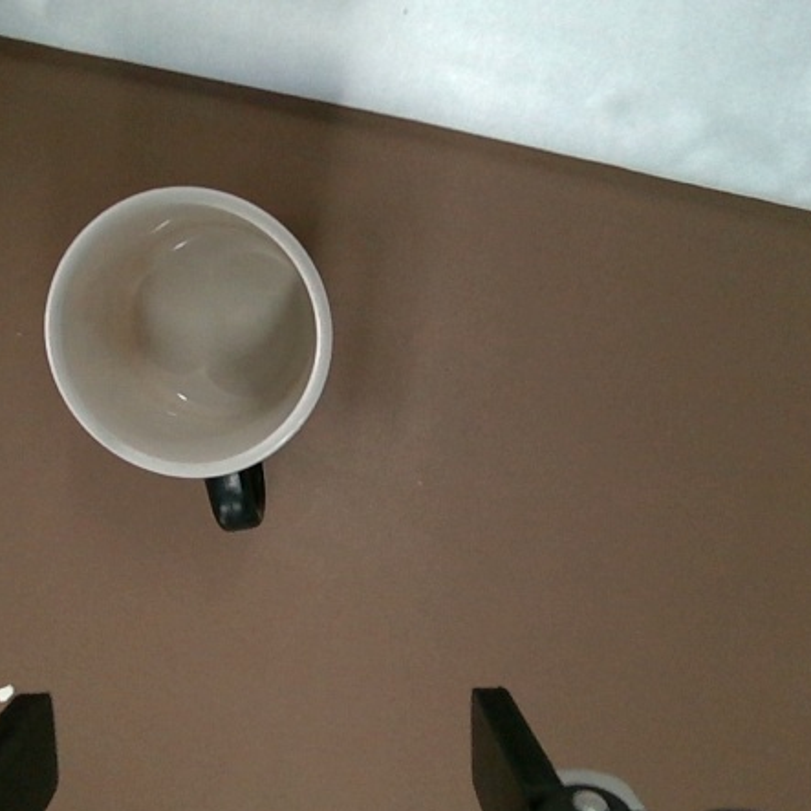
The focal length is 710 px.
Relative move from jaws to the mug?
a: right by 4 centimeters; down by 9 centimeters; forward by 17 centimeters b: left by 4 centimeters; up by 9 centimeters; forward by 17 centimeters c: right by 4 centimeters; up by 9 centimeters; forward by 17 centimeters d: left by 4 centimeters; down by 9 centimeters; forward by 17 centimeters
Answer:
b
